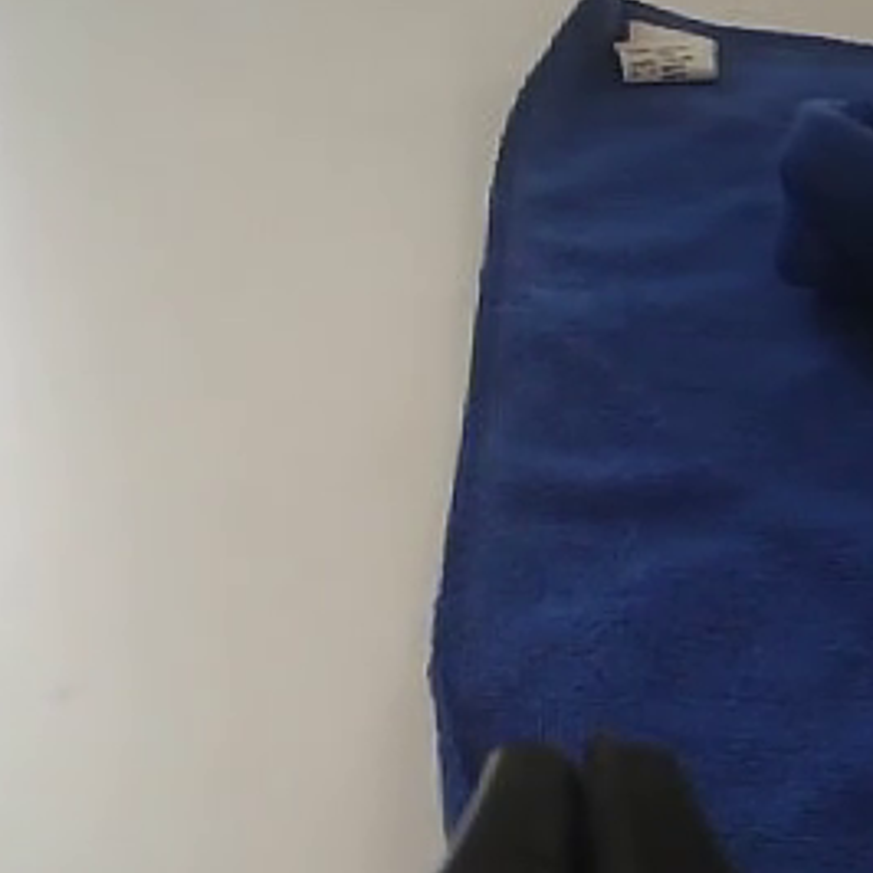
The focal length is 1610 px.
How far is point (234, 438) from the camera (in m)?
0.318
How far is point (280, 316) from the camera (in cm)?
34.7
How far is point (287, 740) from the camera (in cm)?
26.6
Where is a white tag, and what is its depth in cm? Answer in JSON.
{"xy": [661, 57], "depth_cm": 41.8}
